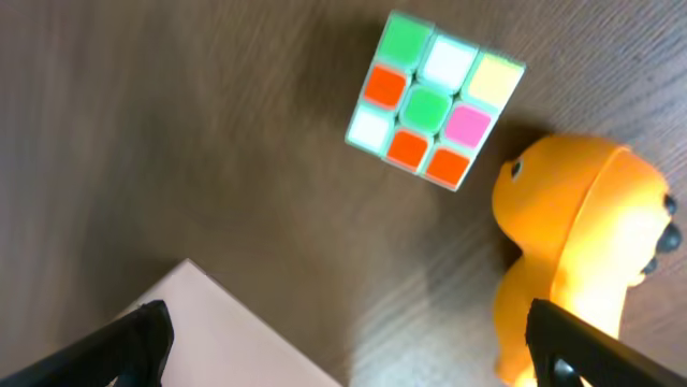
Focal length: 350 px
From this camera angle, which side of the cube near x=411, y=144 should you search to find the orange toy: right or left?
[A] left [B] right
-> B
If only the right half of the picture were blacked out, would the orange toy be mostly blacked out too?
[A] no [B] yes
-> B
